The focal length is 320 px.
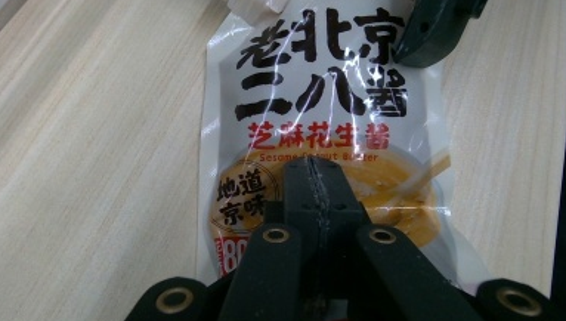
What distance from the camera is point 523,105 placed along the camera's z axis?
135 millimetres

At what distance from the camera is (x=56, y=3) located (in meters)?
0.130

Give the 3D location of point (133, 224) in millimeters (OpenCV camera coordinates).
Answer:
(-50, 21, 107)

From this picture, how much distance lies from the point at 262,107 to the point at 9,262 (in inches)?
3.73

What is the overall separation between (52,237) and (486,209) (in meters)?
0.153

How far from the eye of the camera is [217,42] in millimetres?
130

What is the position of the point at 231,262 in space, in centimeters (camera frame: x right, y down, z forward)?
(-1.4, 2.8, 8.9)

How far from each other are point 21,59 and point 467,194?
0.581 feet

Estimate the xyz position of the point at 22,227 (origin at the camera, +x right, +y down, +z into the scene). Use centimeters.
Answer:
(-8.5, 2.2, 10.3)

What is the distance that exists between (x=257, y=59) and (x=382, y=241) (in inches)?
2.96

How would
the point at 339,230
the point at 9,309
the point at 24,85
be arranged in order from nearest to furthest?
1. the point at 339,230
2. the point at 9,309
3. the point at 24,85

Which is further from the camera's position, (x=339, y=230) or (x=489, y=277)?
(x=489, y=277)

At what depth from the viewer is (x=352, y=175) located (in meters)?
0.095

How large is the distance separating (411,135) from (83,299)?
0.118 meters

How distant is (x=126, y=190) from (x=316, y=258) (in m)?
0.072

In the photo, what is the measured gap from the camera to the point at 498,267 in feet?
0.372

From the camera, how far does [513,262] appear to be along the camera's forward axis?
114 mm

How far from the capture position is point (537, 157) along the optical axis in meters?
0.128

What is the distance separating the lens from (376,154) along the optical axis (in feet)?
0.307

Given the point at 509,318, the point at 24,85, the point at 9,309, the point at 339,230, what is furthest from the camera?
the point at 24,85

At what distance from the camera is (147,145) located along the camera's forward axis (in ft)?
0.379

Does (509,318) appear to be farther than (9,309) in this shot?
No

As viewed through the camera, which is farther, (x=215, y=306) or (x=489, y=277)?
(x=489, y=277)
